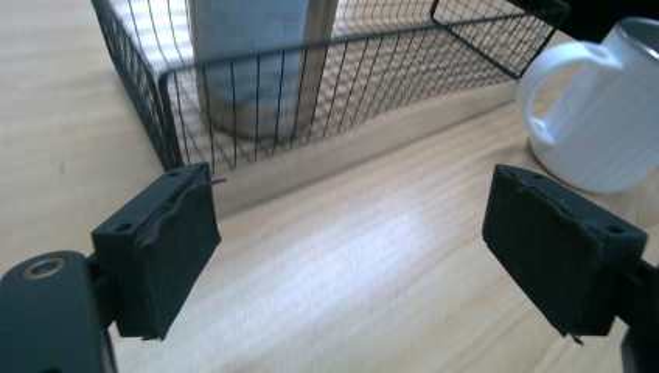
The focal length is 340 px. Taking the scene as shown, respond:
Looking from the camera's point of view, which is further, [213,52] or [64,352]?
[213,52]

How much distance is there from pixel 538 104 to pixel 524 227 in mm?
319

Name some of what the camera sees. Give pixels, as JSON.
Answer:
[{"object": "tumbler", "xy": [257, 70]}]

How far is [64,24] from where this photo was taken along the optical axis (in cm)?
28.6

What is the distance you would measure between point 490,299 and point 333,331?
0.093 m

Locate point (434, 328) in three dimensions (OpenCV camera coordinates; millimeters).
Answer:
(54, 73, 173)

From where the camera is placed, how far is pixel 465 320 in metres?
0.179

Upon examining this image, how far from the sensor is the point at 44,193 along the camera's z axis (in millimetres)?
183

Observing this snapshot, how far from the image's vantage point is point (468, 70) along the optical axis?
0.360 meters

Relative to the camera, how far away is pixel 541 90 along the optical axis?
362 mm

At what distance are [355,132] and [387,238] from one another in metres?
0.094

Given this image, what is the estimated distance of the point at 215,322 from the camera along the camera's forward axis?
0.157 m

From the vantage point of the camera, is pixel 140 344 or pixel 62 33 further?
pixel 62 33

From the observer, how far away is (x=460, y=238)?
214 mm

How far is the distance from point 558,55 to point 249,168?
0.217m

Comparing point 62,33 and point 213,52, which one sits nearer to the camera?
point 213,52

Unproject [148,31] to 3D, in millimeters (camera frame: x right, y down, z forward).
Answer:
(-162, -138, 299)

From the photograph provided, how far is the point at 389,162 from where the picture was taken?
0.247 meters
